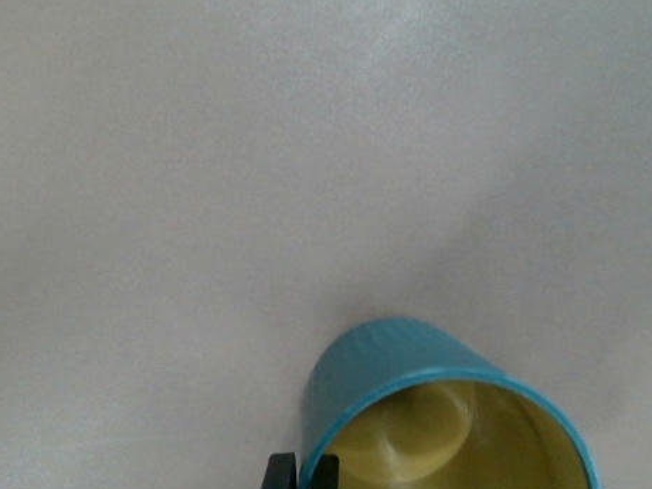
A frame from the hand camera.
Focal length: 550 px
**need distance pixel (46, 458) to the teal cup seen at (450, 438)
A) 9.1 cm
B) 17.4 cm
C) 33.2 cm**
B

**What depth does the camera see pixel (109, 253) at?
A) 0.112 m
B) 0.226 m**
B

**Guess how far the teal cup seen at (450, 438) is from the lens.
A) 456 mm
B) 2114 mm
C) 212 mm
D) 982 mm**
C

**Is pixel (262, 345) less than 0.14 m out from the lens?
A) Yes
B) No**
B

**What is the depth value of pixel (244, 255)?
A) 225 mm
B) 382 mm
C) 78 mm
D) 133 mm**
A

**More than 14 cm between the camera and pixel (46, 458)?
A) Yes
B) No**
A

